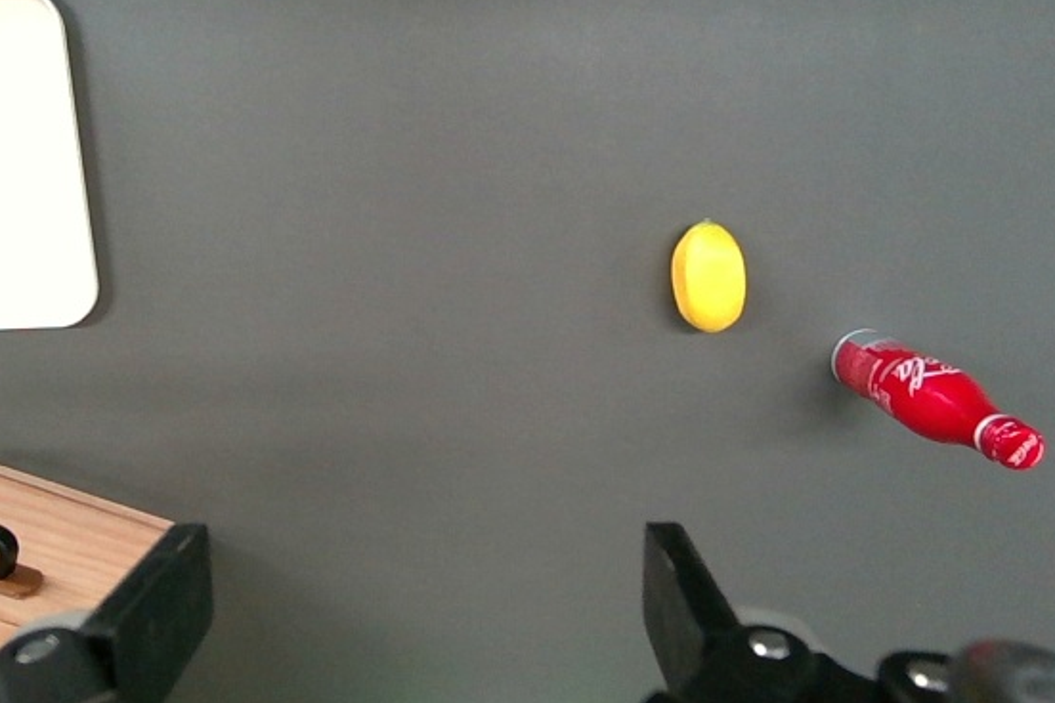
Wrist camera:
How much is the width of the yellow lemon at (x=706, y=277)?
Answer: About 0.053m across.
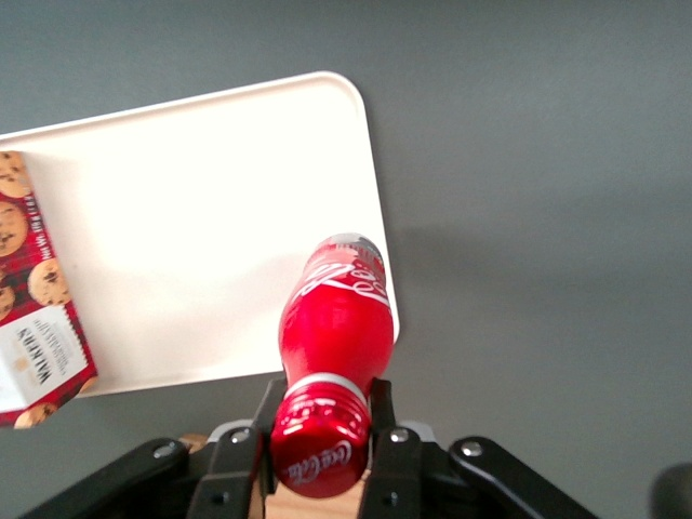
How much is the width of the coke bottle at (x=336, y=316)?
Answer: About 0.036m across.
